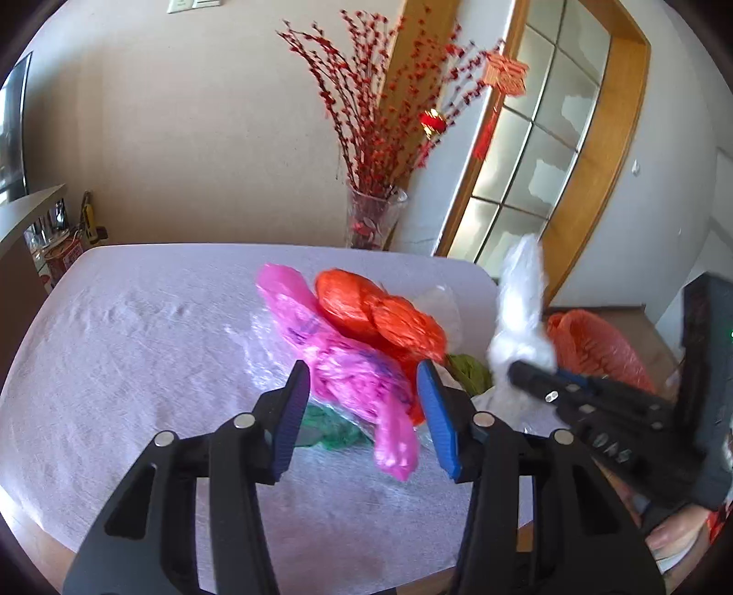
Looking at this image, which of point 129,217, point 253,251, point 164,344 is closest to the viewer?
point 164,344

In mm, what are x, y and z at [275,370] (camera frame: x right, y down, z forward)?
(-78, 63, 232)

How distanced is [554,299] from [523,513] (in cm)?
182.9

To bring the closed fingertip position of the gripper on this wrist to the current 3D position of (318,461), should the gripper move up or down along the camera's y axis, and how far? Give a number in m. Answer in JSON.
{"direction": "down", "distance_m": 0.085}

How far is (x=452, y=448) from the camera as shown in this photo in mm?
65

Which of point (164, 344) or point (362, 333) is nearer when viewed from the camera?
point (362, 333)

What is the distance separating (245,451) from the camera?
6.0 centimetres

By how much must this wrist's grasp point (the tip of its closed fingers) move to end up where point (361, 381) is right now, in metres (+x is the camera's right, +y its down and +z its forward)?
(-0.002, 0.014, 0.031)

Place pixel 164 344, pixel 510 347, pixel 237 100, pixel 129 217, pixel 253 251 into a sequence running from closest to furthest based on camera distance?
pixel 510 347 < pixel 164 344 < pixel 253 251 < pixel 237 100 < pixel 129 217

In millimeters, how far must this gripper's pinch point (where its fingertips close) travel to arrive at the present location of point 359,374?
33

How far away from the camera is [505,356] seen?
0.551 ft

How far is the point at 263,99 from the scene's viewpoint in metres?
0.61

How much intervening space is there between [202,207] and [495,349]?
36.52 inches

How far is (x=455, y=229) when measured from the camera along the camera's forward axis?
1.03m

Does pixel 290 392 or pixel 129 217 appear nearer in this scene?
pixel 290 392

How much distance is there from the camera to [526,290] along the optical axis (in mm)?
167

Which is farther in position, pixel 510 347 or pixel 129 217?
pixel 129 217

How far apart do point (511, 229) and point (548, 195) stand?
34.6cm

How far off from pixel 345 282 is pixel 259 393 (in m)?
0.12

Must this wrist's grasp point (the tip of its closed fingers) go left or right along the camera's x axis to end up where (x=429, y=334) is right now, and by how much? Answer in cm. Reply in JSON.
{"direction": "right", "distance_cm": 4.0}

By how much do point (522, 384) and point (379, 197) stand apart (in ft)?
1.52

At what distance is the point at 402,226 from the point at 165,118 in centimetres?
90.5

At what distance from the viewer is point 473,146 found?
816 millimetres

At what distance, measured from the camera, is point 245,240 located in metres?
0.90

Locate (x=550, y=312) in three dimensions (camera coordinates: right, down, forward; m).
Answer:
(1.313, 0.092, 1.672)

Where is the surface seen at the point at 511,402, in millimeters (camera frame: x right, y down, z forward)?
(93, 66, 153)

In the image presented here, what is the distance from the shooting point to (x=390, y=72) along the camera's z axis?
1.974 feet
